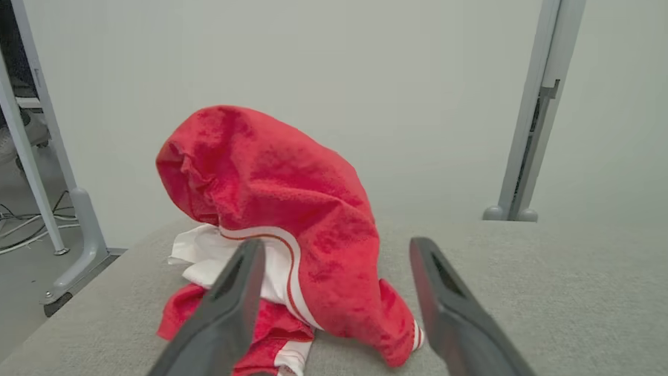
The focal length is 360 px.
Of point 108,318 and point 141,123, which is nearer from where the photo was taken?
point 108,318

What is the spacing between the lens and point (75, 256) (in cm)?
104.1

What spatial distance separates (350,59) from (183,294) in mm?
568

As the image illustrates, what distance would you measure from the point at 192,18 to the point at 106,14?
0.555 ft

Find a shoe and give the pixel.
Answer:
(8, 148)

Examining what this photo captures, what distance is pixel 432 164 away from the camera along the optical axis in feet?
2.51

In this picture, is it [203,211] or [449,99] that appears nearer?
[203,211]

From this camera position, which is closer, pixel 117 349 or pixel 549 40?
pixel 117 349

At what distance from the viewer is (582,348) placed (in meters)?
0.24

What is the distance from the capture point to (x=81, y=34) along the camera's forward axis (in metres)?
0.74

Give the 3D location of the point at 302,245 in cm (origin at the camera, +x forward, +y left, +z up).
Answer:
(25.4, 2.3, -4.1)

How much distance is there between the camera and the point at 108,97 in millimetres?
787

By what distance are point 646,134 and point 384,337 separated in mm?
776

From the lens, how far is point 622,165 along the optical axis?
72.0 cm

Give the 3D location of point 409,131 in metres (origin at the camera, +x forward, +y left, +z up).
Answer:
(0.746, -0.153, 0.112)

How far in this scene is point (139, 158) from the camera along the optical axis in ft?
2.74

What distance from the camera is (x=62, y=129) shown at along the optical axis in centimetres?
82.6

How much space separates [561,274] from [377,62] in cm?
51.0
